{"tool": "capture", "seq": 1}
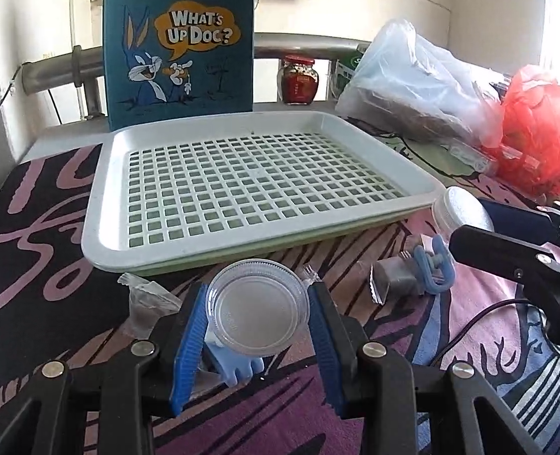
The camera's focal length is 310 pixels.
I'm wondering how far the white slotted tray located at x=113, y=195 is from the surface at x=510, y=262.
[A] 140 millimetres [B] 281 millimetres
[B]

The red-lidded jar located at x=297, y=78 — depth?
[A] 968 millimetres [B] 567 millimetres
[B]

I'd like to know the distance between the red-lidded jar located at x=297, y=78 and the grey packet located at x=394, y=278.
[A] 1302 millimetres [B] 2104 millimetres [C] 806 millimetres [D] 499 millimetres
[D]

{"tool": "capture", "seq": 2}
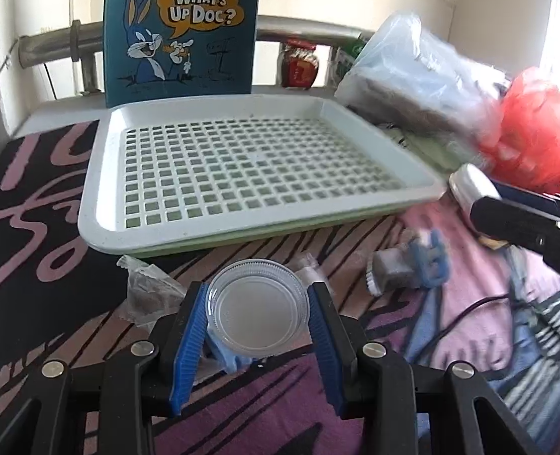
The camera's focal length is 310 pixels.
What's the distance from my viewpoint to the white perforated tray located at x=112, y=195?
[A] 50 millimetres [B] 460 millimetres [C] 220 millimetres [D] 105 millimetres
[C]

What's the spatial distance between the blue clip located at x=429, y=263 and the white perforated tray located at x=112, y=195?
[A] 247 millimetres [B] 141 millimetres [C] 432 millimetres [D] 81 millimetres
[A]

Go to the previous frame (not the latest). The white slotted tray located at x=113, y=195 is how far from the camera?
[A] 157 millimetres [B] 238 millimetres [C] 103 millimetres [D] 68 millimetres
[B]

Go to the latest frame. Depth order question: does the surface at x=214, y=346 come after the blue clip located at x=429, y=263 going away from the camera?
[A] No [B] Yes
[A]

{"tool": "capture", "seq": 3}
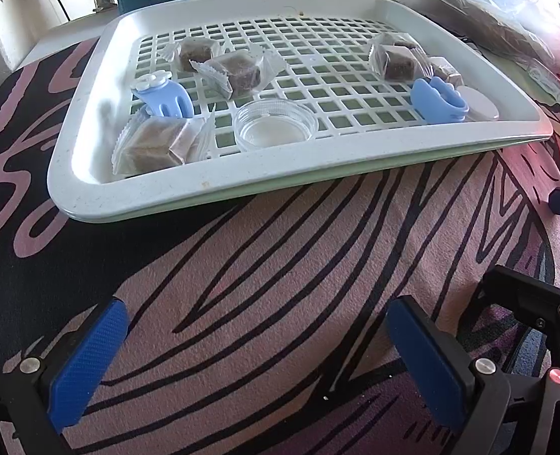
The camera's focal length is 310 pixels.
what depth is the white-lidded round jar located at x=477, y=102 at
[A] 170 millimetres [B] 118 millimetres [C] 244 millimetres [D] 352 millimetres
[A]

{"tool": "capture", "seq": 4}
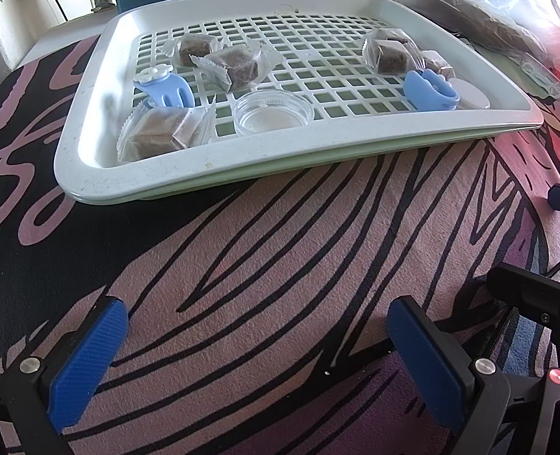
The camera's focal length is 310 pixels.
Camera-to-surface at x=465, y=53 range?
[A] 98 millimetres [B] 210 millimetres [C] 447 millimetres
[B]

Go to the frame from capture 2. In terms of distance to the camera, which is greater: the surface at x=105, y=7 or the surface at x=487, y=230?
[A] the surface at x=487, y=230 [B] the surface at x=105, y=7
[B]

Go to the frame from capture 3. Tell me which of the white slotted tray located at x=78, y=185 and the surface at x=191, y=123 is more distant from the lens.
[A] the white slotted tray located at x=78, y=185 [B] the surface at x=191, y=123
[B]

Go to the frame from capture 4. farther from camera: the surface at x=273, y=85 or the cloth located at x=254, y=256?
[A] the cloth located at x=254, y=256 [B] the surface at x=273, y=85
[B]

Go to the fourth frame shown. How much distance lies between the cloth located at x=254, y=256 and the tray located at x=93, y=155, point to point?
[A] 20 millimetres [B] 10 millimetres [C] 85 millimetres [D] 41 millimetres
[C]

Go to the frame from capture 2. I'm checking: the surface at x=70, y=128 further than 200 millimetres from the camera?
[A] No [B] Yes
[B]

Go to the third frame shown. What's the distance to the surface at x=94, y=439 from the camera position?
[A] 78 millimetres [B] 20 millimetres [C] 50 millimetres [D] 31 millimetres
[A]

